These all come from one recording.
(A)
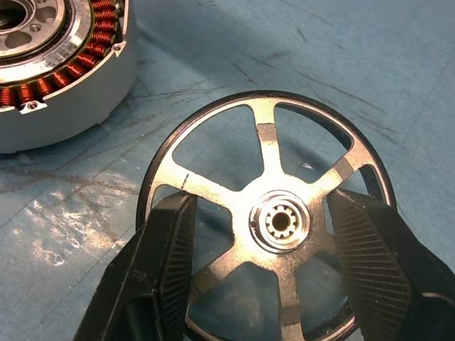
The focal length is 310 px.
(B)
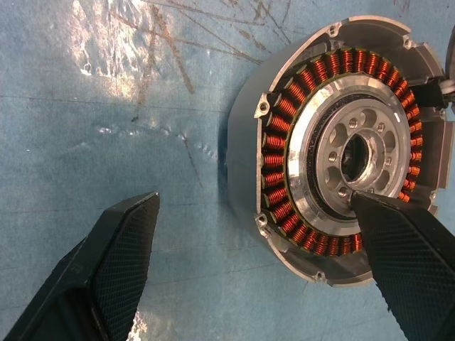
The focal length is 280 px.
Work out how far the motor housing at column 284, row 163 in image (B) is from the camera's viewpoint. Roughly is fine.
Estimated at 0.10 m.

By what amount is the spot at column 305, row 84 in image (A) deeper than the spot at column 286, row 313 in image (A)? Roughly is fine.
0.06 m.

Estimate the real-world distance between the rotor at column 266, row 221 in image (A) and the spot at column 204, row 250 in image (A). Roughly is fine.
I'd say 0.03 m.

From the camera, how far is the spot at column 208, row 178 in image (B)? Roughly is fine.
It's 0.12 m away.

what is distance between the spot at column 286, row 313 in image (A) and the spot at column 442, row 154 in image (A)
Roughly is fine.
It comes to 0.11 m.

